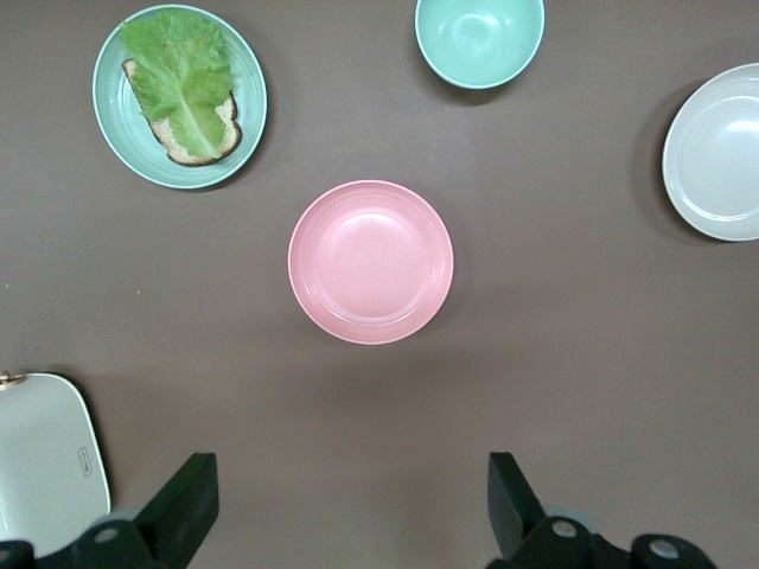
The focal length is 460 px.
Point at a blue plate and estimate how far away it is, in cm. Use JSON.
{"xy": [478, 44], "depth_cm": 51.9}
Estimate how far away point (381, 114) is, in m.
0.544
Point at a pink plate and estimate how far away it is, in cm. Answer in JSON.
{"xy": [370, 261], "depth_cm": 56.9}
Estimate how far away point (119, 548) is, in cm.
9.9
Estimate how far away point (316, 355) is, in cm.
59.5
